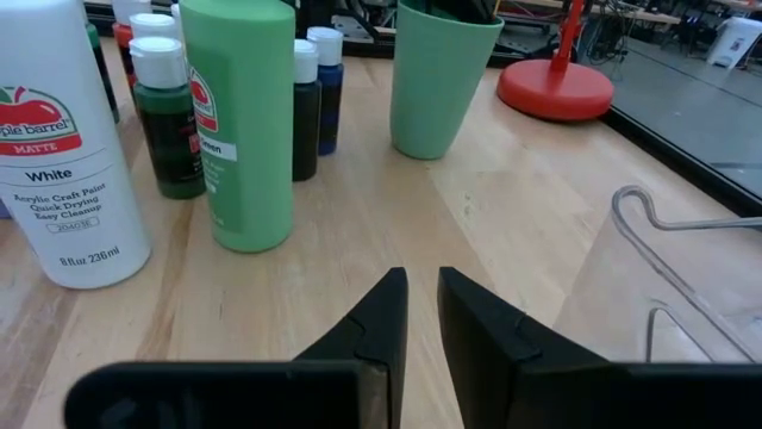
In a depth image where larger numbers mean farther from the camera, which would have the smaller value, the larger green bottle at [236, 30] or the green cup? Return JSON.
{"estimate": "the larger green bottle"}

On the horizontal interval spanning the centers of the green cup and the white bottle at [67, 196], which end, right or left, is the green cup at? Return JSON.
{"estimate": "right"}

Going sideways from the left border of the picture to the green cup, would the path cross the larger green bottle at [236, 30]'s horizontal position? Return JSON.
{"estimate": "yes"}

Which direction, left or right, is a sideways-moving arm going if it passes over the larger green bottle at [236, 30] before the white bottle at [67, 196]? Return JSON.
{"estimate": "left"}

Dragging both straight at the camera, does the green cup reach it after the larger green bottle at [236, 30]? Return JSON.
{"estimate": "yes"}

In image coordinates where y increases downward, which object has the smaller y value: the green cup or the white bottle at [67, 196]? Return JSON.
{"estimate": "the green cup"}

